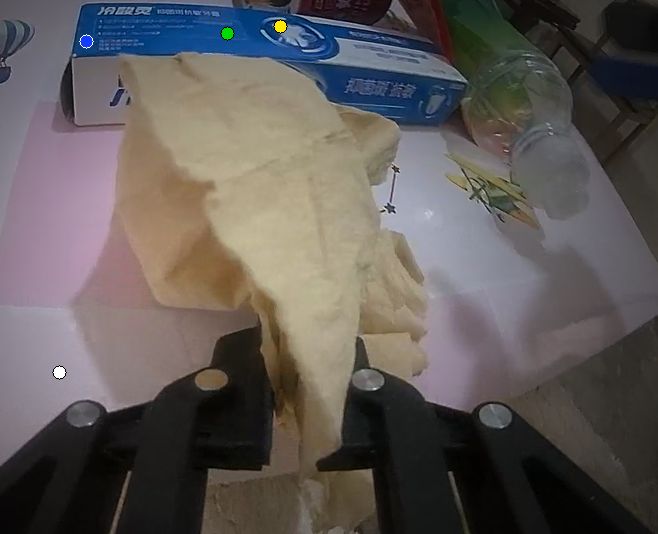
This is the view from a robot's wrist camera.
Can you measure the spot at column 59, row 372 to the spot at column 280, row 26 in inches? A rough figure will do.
7
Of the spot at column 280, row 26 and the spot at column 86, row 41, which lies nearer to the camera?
spot at column 86, row 41
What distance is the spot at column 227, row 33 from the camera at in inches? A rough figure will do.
6
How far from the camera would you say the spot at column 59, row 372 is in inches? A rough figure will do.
4
